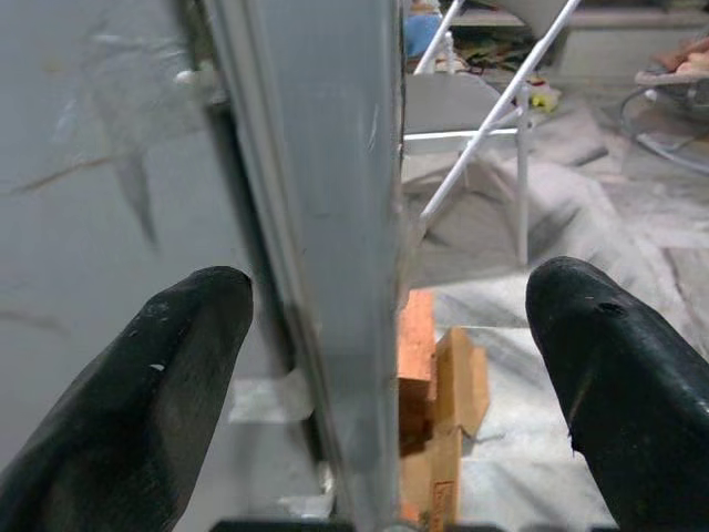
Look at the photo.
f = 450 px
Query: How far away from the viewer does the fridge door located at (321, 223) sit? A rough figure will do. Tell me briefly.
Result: About 13 cm from the camera.
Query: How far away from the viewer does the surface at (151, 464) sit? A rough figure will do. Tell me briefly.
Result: About 6 cm from the camera.
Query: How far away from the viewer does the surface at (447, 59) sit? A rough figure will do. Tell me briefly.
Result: About 121 cm from the camera.
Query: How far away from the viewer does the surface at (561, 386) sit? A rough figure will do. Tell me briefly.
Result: About 9 cm from the camera.
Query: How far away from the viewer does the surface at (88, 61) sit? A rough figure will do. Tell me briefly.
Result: About 9 cm from the camera.
